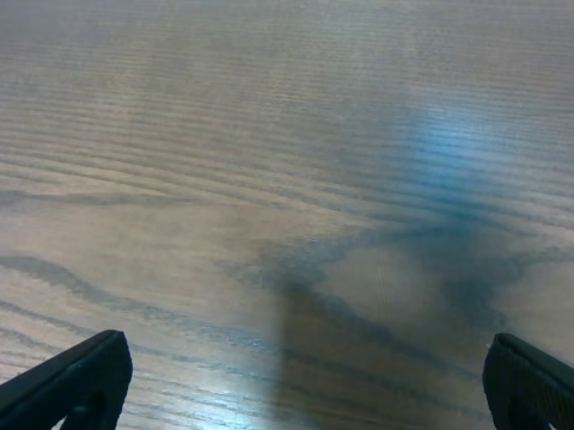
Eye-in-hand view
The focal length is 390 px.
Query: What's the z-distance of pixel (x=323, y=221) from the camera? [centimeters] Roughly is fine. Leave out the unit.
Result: 22
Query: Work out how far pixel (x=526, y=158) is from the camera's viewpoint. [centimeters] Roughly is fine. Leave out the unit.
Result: 21
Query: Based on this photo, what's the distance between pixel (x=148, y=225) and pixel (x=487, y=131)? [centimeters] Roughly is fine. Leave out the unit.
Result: 21
